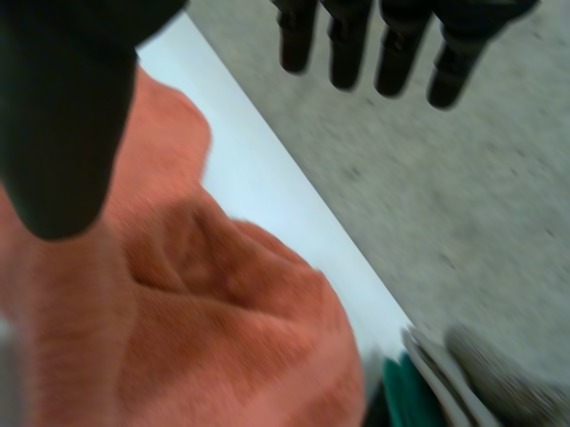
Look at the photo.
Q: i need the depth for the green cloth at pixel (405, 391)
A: About 29.0 centimetres
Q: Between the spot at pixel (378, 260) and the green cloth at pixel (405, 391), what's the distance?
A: About 33.2 centimetres
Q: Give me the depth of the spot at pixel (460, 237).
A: About 55.0 centimetres
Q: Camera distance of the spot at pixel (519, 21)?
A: About 48.7 centimetres
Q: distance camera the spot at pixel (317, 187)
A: About 64.2 centimetres
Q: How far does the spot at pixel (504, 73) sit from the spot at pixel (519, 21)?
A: About 6.9 centimetres
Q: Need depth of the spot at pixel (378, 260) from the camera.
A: About 60.9 centimetres
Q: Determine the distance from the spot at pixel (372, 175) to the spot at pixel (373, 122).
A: About 8.9 centimetres
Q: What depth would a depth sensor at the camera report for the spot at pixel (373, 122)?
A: About 58.7 centimetres
